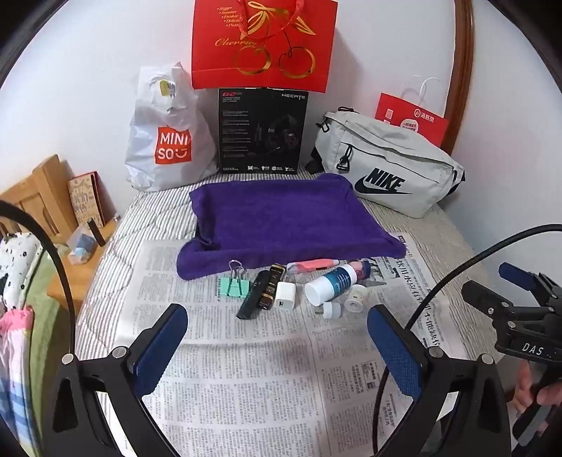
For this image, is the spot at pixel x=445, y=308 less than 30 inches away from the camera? Yes
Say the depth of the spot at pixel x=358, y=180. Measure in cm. Approx. 48.4 centimeters
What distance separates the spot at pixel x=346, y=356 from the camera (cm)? Approx. 24.3 centimeters
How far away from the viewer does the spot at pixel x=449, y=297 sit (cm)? Approx. 31.2 centimeters
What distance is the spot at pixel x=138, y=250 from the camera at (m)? Approx. 0.345 meters
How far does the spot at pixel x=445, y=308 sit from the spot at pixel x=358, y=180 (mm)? Approx. 349 millimeters
